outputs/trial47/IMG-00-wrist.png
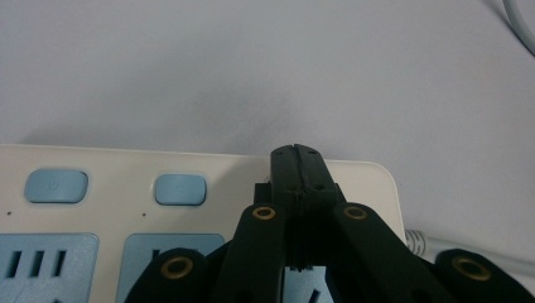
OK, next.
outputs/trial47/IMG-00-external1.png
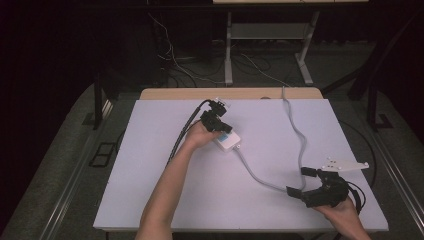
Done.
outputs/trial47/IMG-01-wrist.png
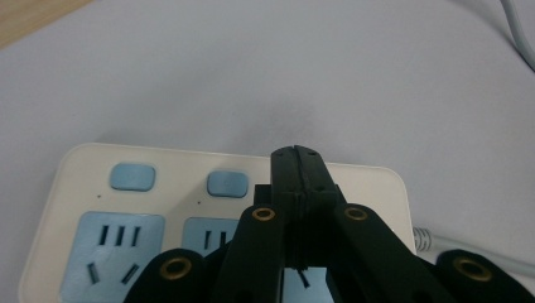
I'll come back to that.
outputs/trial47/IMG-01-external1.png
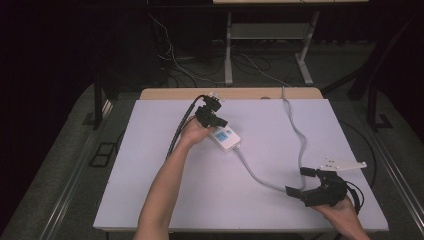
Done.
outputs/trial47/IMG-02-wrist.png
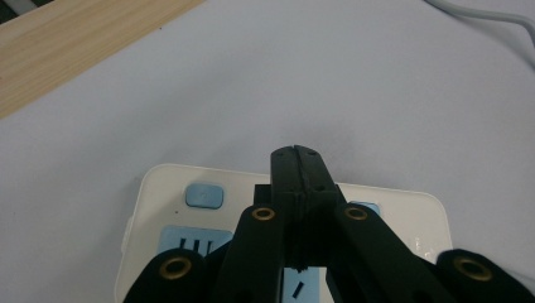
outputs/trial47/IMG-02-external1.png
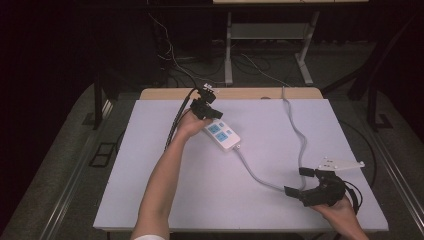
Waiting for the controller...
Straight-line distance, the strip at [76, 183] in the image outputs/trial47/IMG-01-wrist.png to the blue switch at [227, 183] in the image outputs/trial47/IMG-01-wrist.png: 65 mm.
